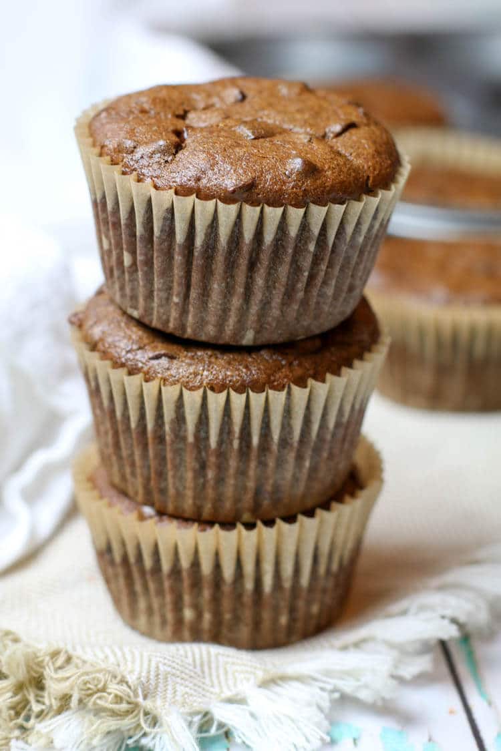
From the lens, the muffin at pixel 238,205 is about 28.8 cm away.
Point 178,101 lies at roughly 31.8 cm from the camera.
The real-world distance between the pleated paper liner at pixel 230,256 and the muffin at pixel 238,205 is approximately 1.3 cm.
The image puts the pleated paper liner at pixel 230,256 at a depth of 29.6 cm.
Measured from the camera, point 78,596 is 36.1 cm away.
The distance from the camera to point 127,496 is 33.9 cm.
